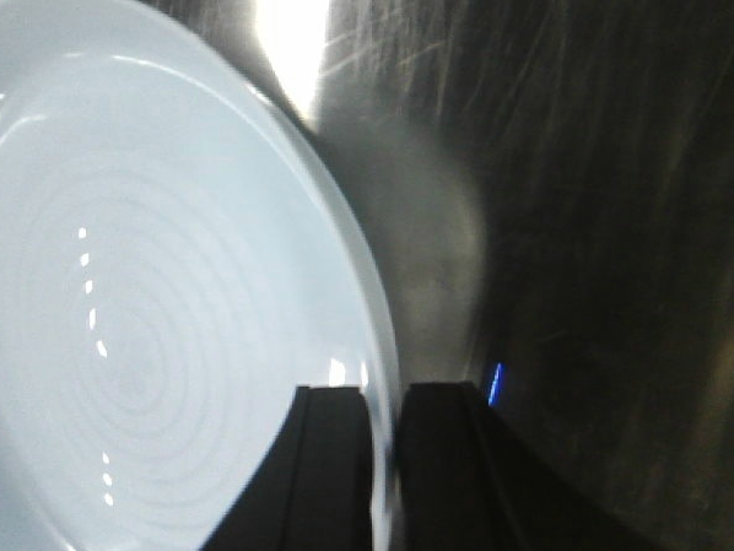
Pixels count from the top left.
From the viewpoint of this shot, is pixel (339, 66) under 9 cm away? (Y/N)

N

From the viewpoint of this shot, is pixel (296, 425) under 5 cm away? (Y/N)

N

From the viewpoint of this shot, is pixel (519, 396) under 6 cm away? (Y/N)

N

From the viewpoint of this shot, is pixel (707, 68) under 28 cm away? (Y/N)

Y

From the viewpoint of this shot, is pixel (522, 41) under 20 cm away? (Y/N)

Y

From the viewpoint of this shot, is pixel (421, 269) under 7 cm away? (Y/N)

N

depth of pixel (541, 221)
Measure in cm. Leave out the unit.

14.4

